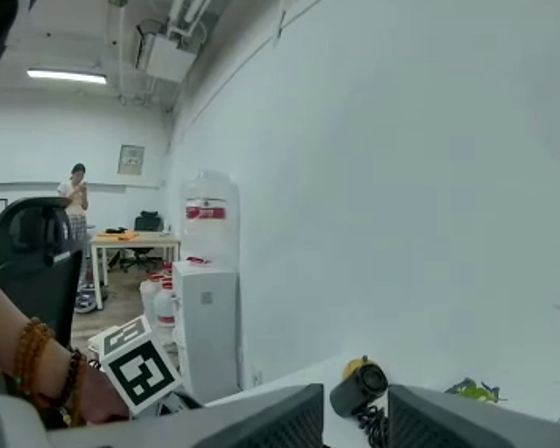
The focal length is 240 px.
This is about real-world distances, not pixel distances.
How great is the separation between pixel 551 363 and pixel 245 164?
1.41 metres

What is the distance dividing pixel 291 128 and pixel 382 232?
62.6 centimetres

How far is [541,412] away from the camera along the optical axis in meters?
0.16

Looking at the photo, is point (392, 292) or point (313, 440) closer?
point (313, 440)

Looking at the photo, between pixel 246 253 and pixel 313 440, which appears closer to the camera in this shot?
pixel 313 440

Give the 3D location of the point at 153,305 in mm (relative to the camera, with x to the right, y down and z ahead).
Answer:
(-1127, 657, 1992)

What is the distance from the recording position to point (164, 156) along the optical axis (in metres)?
4.69

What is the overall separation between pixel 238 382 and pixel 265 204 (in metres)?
1.10

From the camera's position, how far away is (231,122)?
5.295 ft

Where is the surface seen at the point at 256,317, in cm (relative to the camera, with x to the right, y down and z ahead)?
(-12.6, 43.8, 109.5)

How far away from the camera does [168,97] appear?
431.2 centimetres

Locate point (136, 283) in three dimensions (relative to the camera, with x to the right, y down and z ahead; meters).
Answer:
(-2.174, 0.794, 3.428)

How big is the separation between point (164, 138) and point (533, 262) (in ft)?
17.86

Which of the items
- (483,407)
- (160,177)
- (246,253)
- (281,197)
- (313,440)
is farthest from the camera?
(160,177)

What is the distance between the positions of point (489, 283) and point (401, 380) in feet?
1.05

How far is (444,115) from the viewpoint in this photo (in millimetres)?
432

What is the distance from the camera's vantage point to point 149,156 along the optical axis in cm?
456.3

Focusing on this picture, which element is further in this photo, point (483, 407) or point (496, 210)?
point (496, 210)

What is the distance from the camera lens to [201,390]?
1190mm

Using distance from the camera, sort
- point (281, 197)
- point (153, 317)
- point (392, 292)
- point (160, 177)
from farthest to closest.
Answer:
point (160, 177) → point (153, 317) → point (281, 197) → point (392, 292)

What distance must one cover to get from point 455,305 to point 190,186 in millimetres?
1269

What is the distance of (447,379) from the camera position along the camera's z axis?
0.34 meters

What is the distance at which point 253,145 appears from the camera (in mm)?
1263
